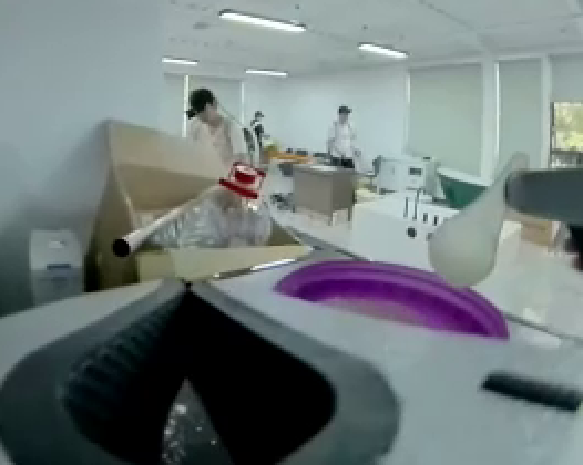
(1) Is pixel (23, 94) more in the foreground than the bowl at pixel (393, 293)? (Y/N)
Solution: N
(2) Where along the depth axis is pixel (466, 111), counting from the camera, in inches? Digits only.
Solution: 209.5
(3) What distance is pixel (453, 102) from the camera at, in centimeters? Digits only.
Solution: 540.9
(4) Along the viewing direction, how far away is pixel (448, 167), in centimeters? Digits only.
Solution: 571.3
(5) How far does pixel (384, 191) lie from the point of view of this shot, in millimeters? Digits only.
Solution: 6026
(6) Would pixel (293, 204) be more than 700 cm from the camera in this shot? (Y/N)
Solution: N
